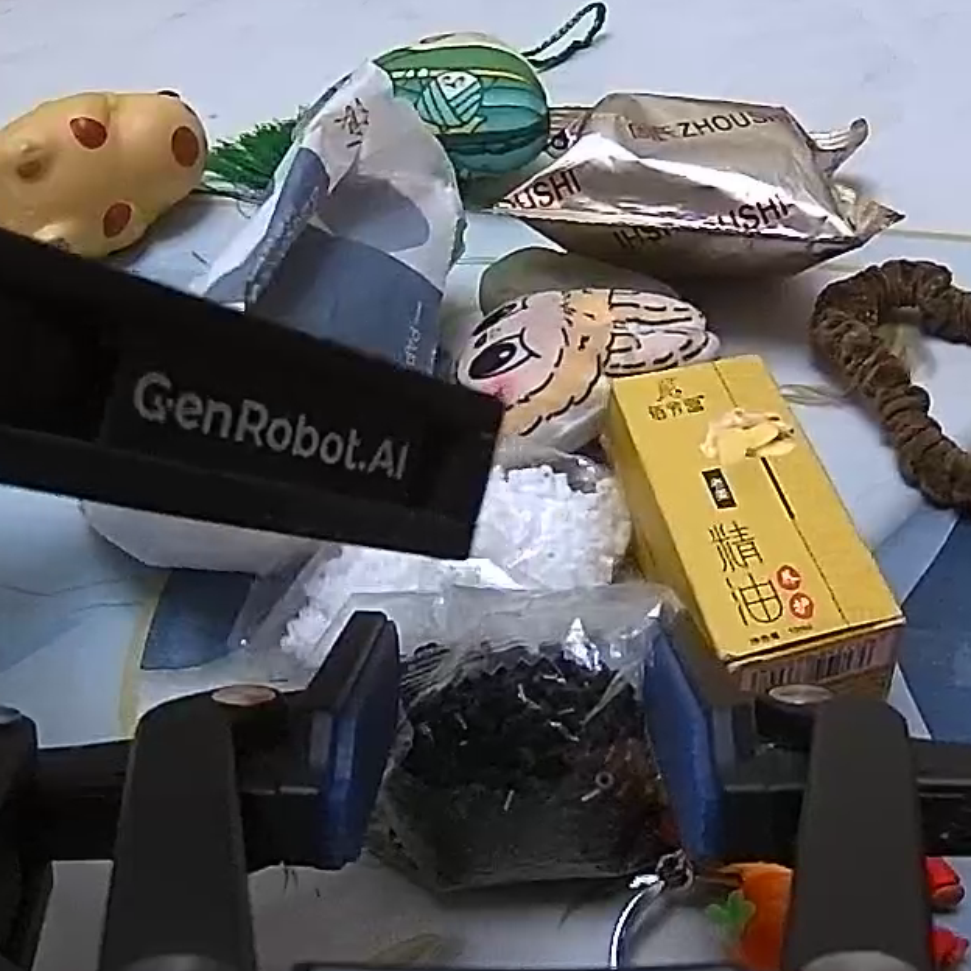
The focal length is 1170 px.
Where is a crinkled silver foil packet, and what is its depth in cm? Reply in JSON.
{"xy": [648, 179], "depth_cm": 27.9}
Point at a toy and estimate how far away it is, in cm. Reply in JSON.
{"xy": [77, 171], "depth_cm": 31.9}
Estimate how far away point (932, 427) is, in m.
0.240
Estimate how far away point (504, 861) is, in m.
0.137
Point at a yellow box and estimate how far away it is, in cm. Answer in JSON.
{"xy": [743, 523], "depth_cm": 20.7}
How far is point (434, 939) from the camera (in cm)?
16.5
